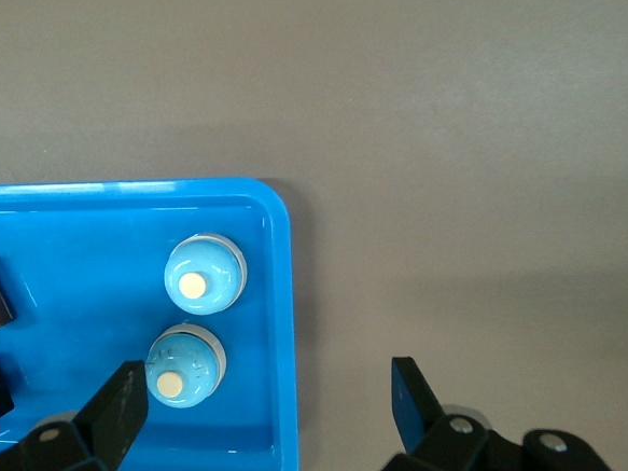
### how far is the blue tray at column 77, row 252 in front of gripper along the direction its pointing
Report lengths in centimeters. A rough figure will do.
19

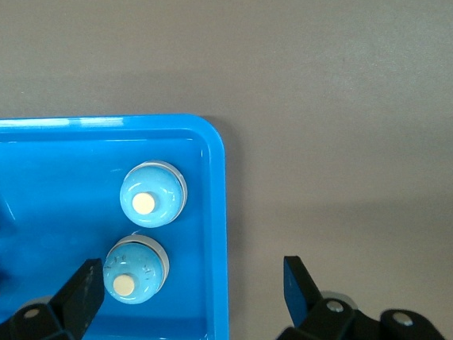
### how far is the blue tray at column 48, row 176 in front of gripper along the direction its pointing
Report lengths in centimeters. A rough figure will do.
16

